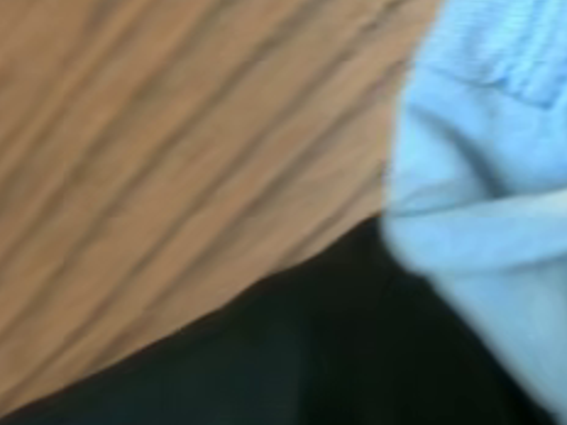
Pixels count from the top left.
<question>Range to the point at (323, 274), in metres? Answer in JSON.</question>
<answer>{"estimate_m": 0.131}</answer>
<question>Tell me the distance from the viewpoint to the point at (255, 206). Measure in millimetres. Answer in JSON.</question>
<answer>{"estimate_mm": 138}</answer>
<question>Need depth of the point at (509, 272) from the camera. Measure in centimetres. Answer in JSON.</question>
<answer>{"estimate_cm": 10.8}</answer>
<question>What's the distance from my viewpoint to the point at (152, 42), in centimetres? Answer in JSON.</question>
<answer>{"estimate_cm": 14.7}</answer>
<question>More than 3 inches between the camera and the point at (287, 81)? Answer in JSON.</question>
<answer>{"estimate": true}</answer>
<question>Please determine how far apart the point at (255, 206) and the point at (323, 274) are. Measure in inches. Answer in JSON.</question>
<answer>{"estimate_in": 0.7}</answer>
